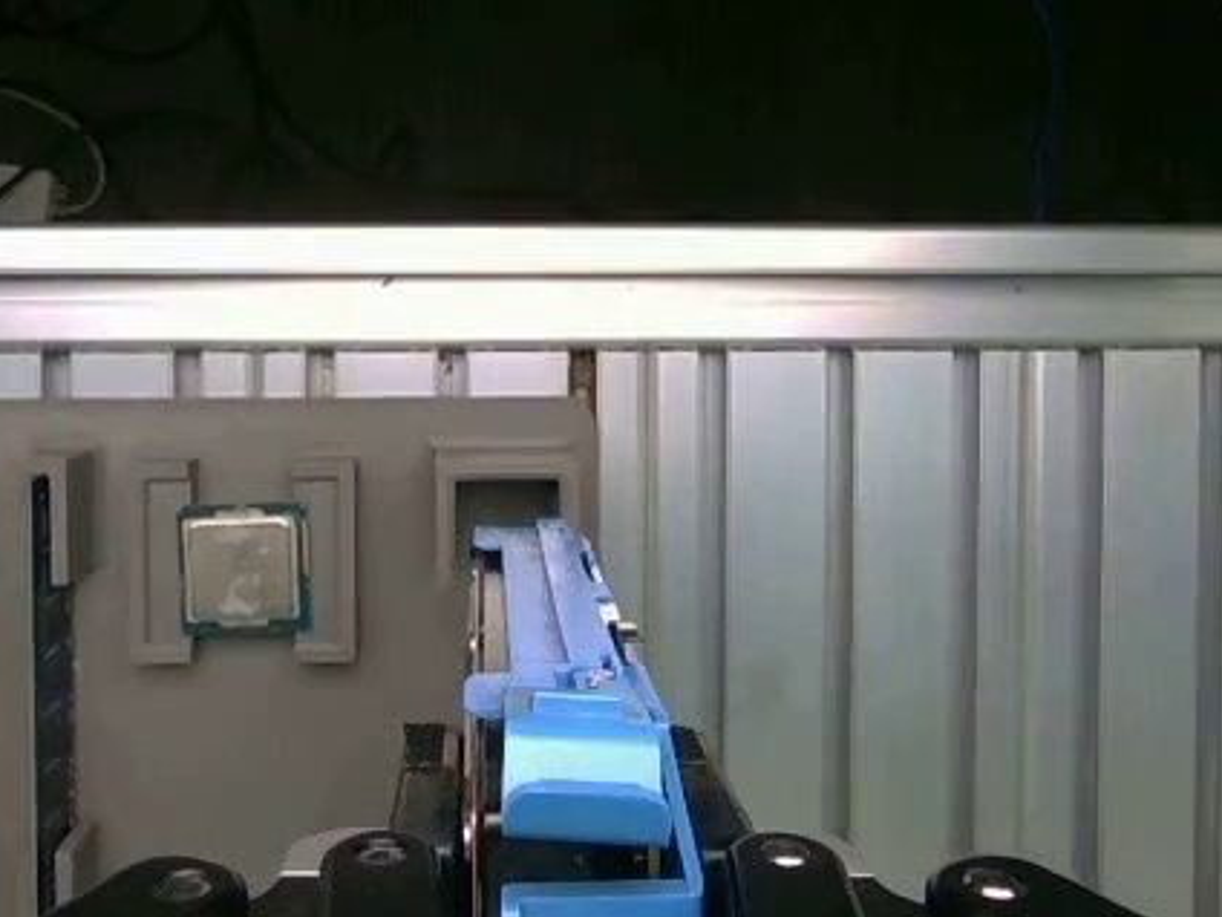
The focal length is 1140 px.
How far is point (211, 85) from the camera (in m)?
1.169
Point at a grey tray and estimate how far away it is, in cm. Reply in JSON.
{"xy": [355, 742], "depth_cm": 33.8}
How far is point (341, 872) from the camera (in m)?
0.106
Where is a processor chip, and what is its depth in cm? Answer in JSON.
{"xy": [240, 572], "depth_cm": 32.5}
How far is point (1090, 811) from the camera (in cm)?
35.9
